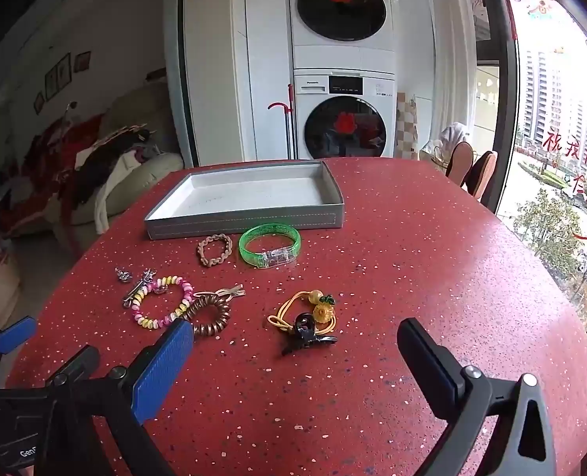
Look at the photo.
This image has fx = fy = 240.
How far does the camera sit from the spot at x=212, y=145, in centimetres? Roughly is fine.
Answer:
Around 115 centimetres.
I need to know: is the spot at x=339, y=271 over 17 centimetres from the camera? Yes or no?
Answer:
Yes.
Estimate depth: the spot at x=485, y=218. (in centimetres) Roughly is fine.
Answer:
Around 34 centimetres.
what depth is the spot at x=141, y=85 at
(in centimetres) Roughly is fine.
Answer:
Around 155 centimetres.
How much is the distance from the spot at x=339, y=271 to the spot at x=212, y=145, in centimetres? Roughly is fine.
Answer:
Around 114 centimetres.
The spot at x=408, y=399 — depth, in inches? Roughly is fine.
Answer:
Around 5 inches.
